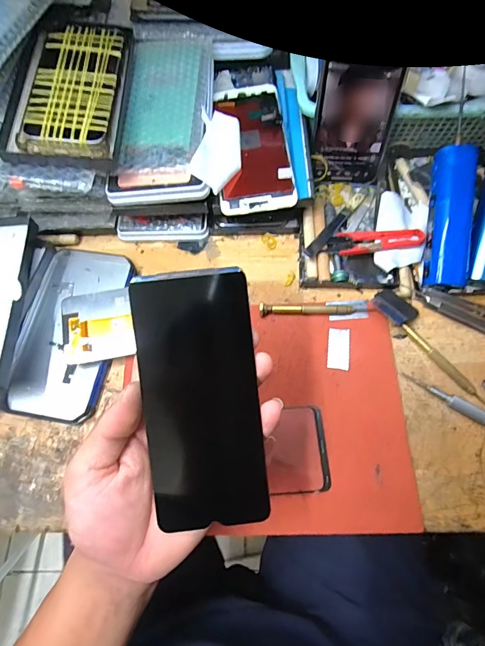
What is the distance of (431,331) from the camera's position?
0.361m

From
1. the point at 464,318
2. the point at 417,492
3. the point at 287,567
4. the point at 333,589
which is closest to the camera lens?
the point at 417,492

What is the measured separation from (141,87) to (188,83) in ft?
0.158

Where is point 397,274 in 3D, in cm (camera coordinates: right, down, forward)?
(15.4, -4.8, 37.4)

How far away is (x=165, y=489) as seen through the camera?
233mm

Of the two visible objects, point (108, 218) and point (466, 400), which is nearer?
point (466, 400)

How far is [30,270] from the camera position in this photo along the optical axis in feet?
1.224

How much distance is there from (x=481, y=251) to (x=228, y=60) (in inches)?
13.07

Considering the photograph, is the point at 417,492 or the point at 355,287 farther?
the point at 355,287

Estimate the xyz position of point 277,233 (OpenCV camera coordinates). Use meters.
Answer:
(0.038, -0.098, 0.415)

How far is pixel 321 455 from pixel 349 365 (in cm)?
8.5

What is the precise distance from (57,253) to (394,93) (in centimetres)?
36.8

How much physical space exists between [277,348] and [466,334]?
180 mm

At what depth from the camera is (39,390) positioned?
0.369 meters

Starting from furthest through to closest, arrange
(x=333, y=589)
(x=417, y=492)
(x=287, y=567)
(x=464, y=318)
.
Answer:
(x=287, y=567), (x=333, y=589), (x=464, y=318), (x=417, y=492)

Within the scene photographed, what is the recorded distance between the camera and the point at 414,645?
36.0 cm

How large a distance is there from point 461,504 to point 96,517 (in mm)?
283

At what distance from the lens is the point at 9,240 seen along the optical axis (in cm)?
39.1

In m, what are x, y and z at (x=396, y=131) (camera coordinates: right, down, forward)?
(0.164, -0.205, 0.404)

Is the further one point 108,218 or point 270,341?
point 108,218

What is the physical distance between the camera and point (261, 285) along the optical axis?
0.393 m

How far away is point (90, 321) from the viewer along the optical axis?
366 mm

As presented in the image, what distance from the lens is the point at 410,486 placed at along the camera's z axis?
1.031ft
